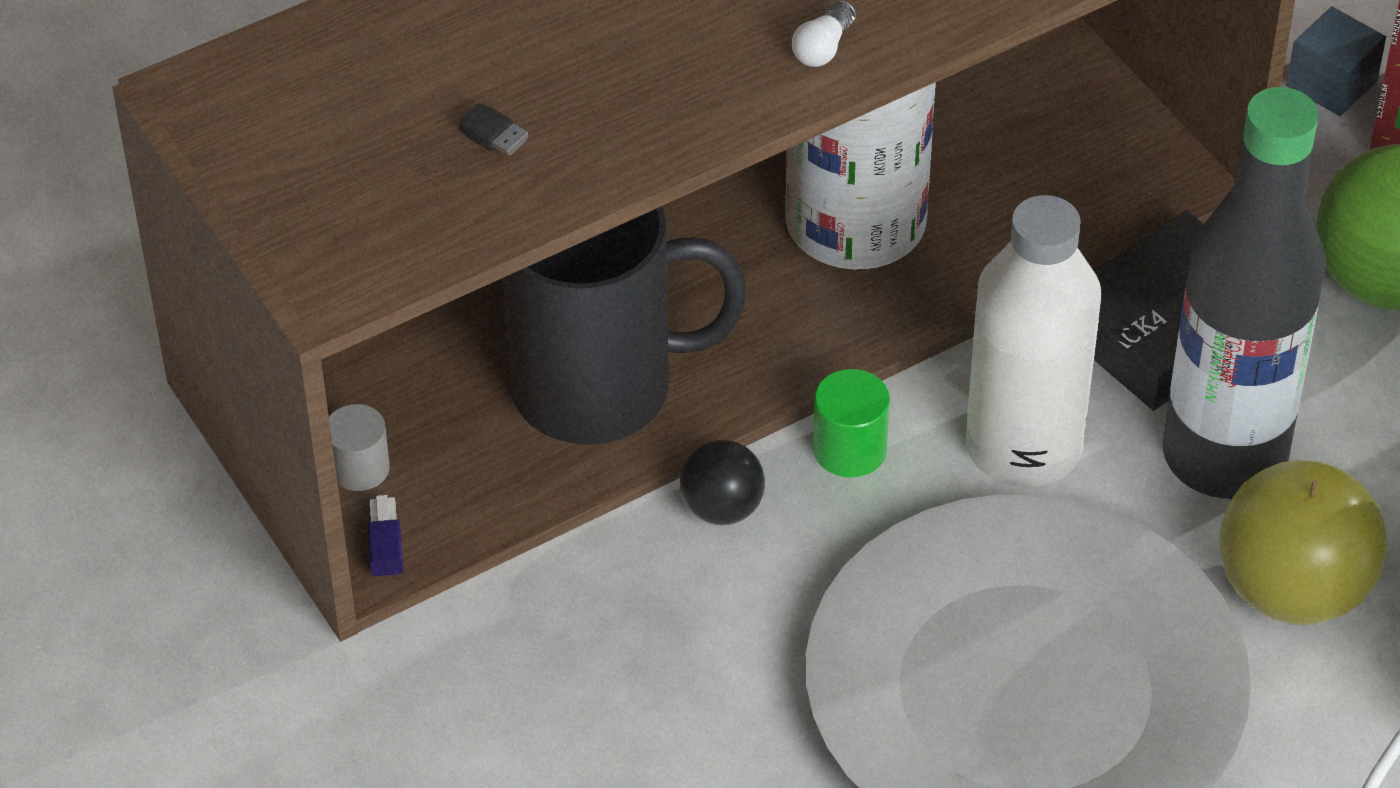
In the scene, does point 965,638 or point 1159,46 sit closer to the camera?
point 965,638

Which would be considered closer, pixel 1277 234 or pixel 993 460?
pixel 1277 234

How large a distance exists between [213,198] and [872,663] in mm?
362

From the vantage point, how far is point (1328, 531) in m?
1.625

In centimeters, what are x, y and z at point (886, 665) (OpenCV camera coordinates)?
(8.4, 12.3, 165.2)

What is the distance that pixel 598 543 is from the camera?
5.595 feet

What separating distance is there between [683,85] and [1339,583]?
0.366 meters

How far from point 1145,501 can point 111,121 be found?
569 mm

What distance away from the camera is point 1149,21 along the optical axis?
1.847 meters

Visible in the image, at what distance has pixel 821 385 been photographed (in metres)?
1.714

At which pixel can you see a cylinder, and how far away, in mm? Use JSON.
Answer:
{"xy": [359, 447], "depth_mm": 1692}

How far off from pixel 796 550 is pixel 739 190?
0.220 m

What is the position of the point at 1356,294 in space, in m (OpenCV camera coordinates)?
(0.318, -0.048, 1.769)

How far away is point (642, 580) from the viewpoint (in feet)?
5.550

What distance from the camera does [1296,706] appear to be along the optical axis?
1645mm

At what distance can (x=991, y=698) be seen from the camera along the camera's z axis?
1.644 meters

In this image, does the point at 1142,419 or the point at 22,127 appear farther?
the point at 22,127

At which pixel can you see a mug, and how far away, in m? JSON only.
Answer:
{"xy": [606, 329], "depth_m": 1.669}

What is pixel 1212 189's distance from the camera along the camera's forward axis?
1.832 metres
